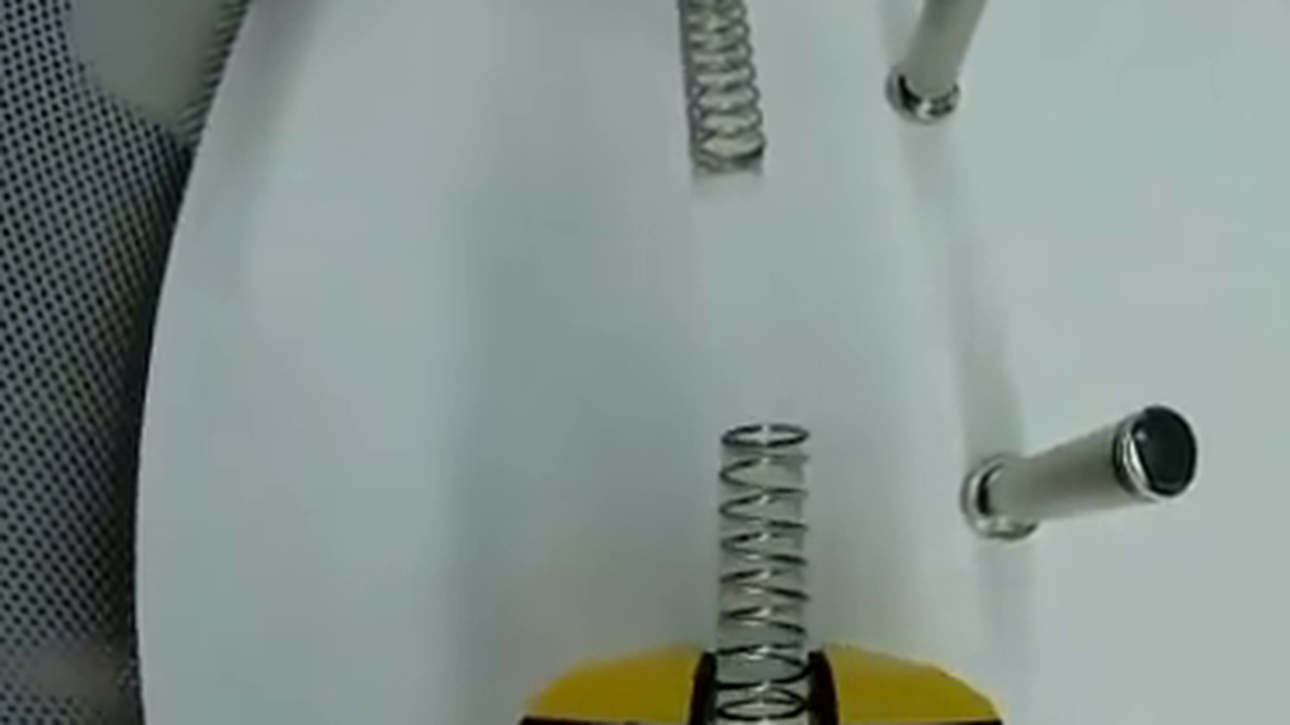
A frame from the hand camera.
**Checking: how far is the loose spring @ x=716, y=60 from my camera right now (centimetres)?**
16.1 centimetres

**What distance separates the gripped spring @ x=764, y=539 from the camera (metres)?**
0.129 metres

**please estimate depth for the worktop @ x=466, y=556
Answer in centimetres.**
12.9 centimetres

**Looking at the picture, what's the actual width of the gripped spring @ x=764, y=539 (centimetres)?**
1.5 centimetres

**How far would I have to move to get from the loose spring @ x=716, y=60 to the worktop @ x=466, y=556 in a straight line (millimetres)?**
119 millimetres

